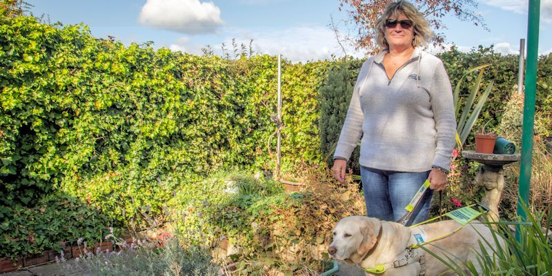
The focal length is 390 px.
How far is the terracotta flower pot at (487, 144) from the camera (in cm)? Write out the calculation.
Endpoints: (474, 137), (497, 137)
Real size ≈ 21.0 cm
Apparent size = 497 - 474 = 23 px
Depth = focal length * real size / apparent size = 390 * 21.0 / 23 = 356.1 cm
